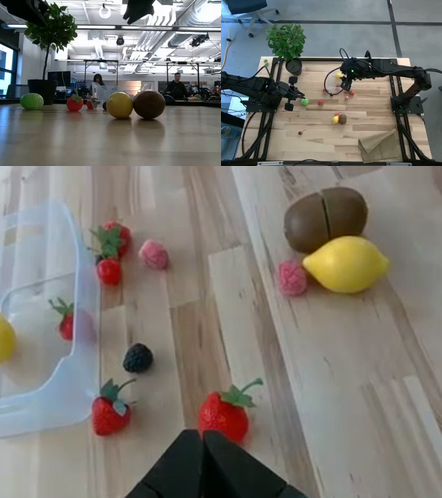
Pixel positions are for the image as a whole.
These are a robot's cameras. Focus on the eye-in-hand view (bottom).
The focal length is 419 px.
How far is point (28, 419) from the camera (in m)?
0.373
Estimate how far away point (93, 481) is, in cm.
33.0
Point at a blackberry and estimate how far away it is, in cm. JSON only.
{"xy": [138, 357], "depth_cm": 35.0}
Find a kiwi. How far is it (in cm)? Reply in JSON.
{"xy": [326, 218], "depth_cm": 32.8}
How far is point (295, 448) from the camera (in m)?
0.296
